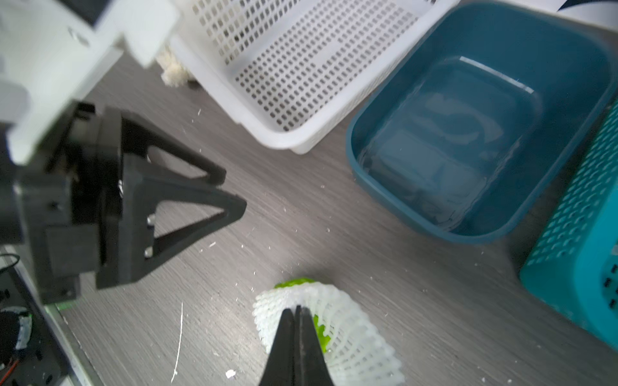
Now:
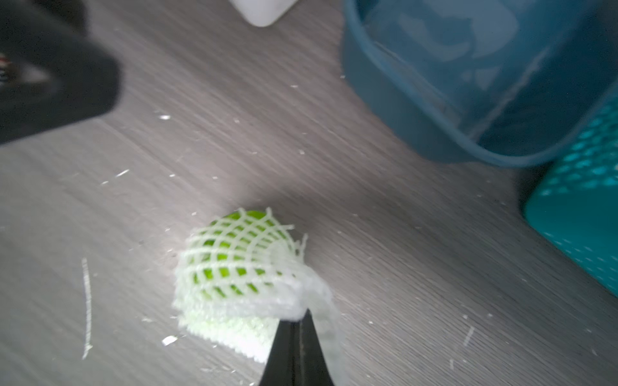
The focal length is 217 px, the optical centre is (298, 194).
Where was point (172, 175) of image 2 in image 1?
[242, 245]
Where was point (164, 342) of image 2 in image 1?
[227, 374]
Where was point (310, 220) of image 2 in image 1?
[336, 281]
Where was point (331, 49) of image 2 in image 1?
[346, 162]
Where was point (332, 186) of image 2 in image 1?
[352, 255]
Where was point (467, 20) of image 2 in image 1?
[442, 137]
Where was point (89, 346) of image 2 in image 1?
[175, 372]
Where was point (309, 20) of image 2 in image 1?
[332, 145]
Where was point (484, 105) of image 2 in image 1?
[466, 194]
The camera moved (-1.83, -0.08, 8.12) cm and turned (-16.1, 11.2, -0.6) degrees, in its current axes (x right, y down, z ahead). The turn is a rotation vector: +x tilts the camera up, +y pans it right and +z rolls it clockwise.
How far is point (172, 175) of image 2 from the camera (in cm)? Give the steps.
Match in image 1: (242, 245)
Lens distortion: small
With the camera's turn undone = (242, 245) rotated by (16.1, -11.2, 0.6) degrees = (195, 183)
Parallax in x = 195 - 172 = 23 px
Pixels from centre = 195 - 298 = -103 px
Depth = (focal length * move right - pixels from centre * move ahead) / parallax = (217 * (-1.83) - (-103) * 8.12) / 23 = (-397.11 - (-836.36)) / 23 = 439.25 / 23 = 19.1 cm
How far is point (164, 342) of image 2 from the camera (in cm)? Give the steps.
Match in image 1: (227, 374)
Lens distortion: small, but non-square pixels can throw off triangulation
Depth ≈ 18.3 cm
